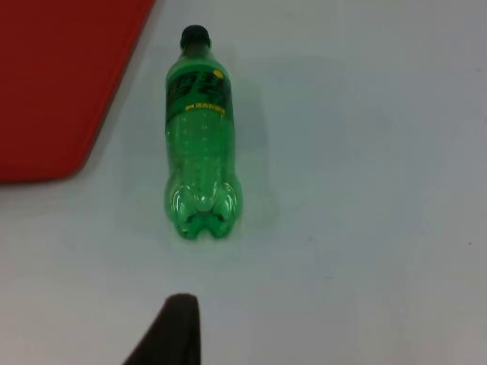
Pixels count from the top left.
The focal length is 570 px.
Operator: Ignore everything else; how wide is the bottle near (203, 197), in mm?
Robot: 57 mm
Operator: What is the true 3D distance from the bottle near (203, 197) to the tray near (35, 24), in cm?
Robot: 35.2 cm
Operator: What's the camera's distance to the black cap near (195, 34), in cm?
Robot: 57.3 cm
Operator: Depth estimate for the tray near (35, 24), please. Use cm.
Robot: 65.6 cm
